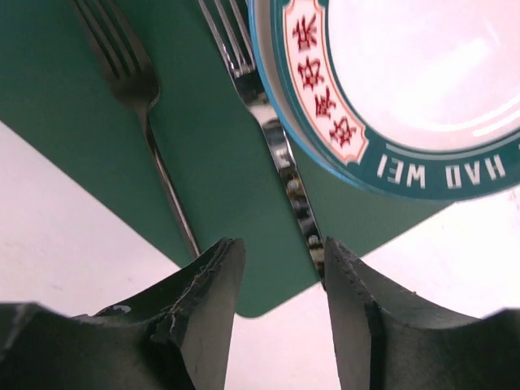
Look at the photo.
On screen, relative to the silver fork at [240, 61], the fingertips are lower.
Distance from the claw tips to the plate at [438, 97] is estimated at 0.124 m.
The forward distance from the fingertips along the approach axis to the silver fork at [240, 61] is 0.096 m.
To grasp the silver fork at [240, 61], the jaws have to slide left.
